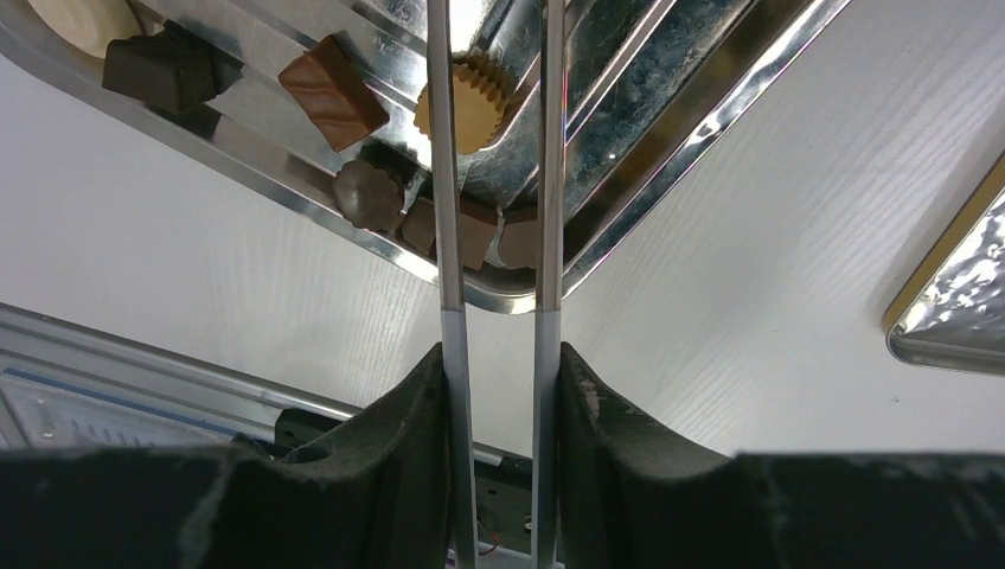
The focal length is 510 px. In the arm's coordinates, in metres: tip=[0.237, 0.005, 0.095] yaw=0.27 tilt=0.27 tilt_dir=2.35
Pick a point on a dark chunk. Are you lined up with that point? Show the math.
Dark chunk: at (158, 65)
Spot straight below the gripper: (528, 226)
Error right in the image: about -0.125 m
Error up in the image: about 0.061 m
Image right, in the arm's axes = (cos(yaw), sin(yaw)) = (cos(0.27), sin(0.27)) = (0.964, 0.267)
Image up, in the arm's axes = (-sin(yaw), cos(yaw)) = (-0.267, 0.964)
Move = error right * image right + error up * image up = -0.125 * (0.964, 0.267) + 0.061 * (-0.267, 0.964) = (-0.137, 0.025) m
Target = tip + move = (0.237, 0.005) + (-0.137, 0.025) = (0.100, 0.030) m
Distance to move = sqrt((-0.137)^2 + 0.025^2) = 0.139 m
Lined up (within 0.02 m)? 0.139 >= 0.02, so no
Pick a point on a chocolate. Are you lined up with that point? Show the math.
Chocolate: at (322, 82)
Spot straight below the gripper: (528, 226)
Error right in the image: about -0.072 m
Error up in the image: about 0.055 m
Image right, in the arm's axes = (cos(yaw), sin(yaw)) = (cos(0.27), sin(0.27)) = (0.964, 0.267)
Image up, in the arm's axes = (-sin(yaw), cos(yaw)) = (-0.267, 0.964)
Move = error right * image right + error up * image up = -0.072 * (0.964, 0.267) + 0.055 * (-0.267, 0.964) = (-0.084, 0.034) m
Target = tip + move = (0.237, 0.005) + (-0.084, 0.034) = (0.153, 0.039) m
Distance to move = sqrt((-0.084)^2 + 0.034^2) = 0.091 m
Lined up (within 0.02 m)? 0.091 >= 0.02, so no
